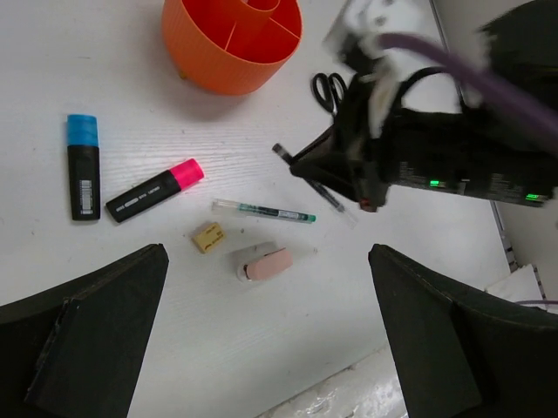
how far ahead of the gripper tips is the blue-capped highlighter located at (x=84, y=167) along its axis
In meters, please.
~0.16 meters.
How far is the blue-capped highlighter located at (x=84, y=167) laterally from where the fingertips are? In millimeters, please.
Left 182 millimeters.
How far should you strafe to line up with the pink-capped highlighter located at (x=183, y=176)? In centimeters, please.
Left 10 centimeters.
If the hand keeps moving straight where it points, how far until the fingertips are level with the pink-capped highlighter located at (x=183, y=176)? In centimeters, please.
~18 centimeters.
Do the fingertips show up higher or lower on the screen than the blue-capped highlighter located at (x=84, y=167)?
Lower.
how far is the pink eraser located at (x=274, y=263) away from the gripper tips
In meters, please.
~0.24 meters.
